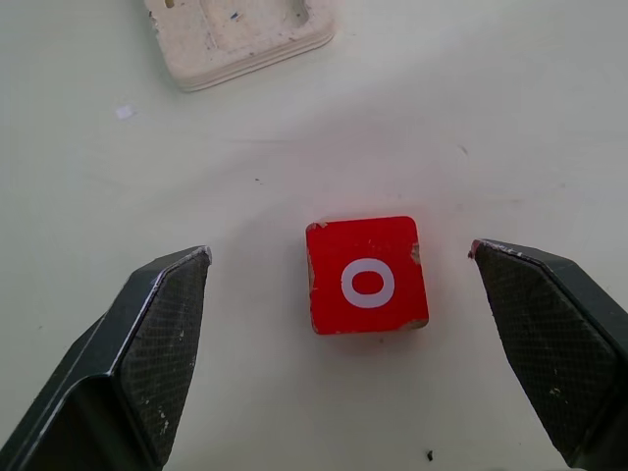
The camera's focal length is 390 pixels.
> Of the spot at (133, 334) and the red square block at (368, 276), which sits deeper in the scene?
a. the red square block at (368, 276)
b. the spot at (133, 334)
a. the red square block at (368, 276)
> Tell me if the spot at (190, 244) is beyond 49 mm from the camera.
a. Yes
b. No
a. Yes
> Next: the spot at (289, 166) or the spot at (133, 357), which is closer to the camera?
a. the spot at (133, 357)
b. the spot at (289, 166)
a. the spot at (133, 357)
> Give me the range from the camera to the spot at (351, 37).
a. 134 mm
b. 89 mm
a. 134 mm
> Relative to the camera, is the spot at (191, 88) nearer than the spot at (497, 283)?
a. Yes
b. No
b. No
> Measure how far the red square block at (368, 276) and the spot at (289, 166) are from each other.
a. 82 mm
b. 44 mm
b. 44 mm
